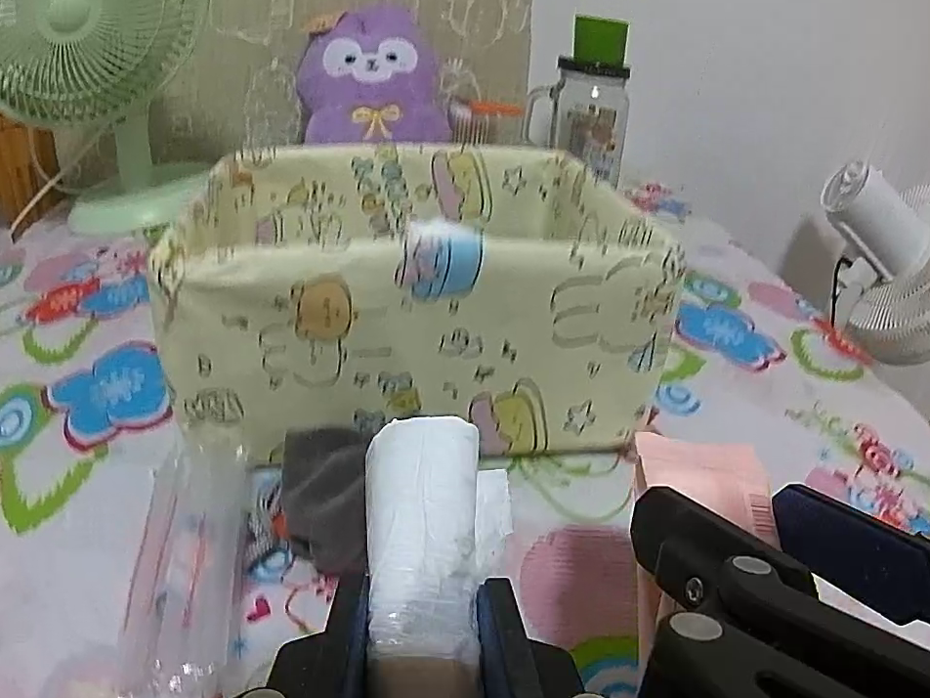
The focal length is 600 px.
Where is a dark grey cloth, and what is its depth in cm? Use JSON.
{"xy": [322, 460], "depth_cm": 20.9}
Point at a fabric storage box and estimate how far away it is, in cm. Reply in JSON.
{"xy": [327, 283], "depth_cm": 18.8}
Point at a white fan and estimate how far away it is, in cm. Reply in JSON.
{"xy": [925, 275], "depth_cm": 54.3}
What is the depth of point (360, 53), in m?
0.490
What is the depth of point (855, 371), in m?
0.332
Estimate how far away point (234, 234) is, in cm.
28.3
